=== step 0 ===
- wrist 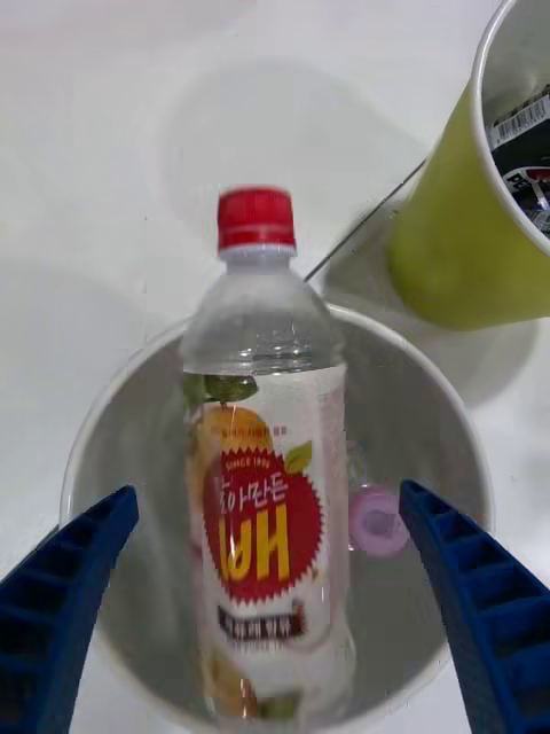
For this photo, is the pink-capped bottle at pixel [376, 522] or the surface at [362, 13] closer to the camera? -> The pink-capped bottle at pixel [376, 522]
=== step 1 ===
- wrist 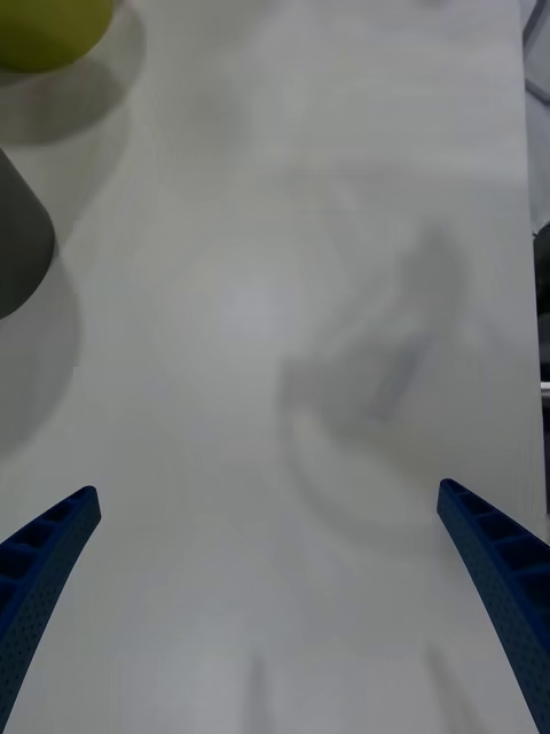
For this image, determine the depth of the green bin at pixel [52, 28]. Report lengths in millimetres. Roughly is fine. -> 442mm
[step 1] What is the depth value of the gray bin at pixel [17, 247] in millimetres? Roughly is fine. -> 371mm
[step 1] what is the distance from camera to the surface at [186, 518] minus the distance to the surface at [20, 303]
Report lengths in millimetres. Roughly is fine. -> -57mm
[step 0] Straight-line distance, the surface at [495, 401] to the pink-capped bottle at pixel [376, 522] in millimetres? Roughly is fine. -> 296mm
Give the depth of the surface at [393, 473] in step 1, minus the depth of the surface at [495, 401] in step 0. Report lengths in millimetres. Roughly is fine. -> -116mm
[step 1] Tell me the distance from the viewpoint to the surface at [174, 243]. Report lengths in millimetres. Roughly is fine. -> 408mm
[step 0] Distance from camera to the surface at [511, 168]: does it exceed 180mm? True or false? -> True
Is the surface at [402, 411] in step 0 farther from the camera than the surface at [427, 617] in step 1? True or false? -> False
